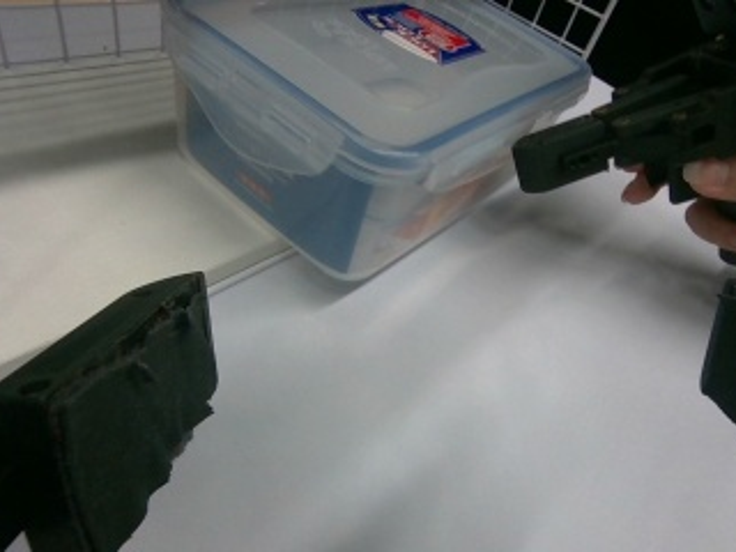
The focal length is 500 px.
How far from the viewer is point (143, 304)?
0.228 ft

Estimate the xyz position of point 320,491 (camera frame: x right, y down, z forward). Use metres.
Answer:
(-0.015, 0.068, 0.160)

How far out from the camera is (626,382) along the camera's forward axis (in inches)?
8.71

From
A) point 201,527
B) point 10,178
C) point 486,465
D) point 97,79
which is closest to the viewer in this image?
point 201,527

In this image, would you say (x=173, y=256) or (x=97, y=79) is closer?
(x=173, y=256)

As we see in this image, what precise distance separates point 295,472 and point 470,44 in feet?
0.656

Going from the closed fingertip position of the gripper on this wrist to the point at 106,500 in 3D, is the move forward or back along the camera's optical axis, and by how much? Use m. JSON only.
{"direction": "back", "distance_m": 0.054}

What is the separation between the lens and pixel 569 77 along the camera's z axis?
0.237 m

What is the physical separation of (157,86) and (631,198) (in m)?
0.254

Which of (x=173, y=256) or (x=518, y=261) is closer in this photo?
(x=173, y=256)

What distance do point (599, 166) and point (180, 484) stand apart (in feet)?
0.674

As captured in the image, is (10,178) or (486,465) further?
(10,178)

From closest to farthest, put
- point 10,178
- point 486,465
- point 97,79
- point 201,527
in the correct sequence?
1. point 201,527
2. point 486,465
3. point 10,178
4. point 97,79

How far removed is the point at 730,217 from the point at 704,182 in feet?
0.174

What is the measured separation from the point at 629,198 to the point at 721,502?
0.145 m

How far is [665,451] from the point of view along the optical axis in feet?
0.654

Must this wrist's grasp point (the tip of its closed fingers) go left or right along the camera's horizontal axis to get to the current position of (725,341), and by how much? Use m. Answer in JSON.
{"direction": "right", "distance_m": 0.042}

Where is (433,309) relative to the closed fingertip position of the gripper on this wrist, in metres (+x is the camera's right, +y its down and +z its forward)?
(0.011, 0.008, 0.114)

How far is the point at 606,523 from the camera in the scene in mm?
172

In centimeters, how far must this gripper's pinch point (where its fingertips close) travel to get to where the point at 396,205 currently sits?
7.8

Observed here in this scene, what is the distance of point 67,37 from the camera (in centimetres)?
27.9

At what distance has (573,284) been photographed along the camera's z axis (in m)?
0.262

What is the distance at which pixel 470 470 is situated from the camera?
0.176 meters

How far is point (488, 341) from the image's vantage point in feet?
0.721

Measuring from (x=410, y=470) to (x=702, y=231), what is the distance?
203 millimetres

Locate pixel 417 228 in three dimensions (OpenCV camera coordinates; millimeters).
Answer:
(22, -21, 218)

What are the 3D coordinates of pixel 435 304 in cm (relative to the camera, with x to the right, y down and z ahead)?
(3.2, 1.3, 22.8)
